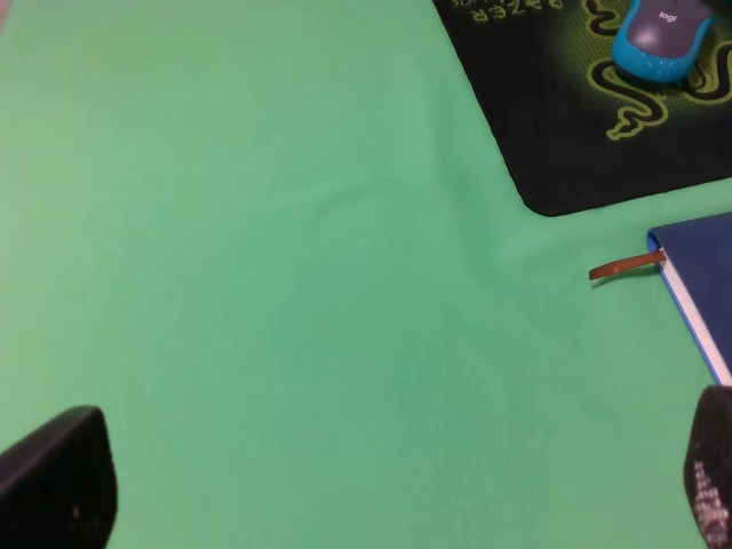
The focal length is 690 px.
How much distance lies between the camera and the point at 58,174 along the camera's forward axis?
457 millimetres

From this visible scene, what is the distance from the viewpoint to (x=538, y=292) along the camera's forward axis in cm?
40.5

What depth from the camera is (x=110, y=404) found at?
0.372 m

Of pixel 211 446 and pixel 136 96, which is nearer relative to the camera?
pixel 211 446

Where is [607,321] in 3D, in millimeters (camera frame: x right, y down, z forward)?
(137, 29, 395)

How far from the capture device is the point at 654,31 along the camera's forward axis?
470 mm

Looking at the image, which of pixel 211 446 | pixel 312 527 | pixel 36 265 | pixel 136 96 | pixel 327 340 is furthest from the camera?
pixel 136 96

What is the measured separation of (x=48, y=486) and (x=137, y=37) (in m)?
0.498

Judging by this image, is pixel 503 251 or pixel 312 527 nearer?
pixel 312 527

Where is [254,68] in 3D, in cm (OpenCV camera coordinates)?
(-8.1, -14.8, 50.9)

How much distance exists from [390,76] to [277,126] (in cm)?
9.2

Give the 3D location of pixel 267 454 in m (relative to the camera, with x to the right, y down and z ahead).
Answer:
(-0.050, 0.094, 0.356)

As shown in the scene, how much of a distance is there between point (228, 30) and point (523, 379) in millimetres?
343

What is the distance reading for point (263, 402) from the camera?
37.2 centimetres

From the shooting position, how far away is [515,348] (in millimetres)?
387

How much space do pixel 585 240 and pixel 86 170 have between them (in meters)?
0.321

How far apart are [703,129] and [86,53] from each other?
440 millimetres

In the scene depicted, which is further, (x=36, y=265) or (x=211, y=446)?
(x=36, y=265)

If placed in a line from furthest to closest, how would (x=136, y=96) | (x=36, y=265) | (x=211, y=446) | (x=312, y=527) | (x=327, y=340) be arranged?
(x=136, y=96) > (x=36, y=265) > (x=327, y=340) > (x=211, y=446) > (x=312, y=527)

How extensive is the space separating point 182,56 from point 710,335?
39.9cm

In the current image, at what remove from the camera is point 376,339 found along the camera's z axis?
0.390 m

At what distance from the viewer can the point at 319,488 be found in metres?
0.347

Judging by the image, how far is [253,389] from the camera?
14.77 inches
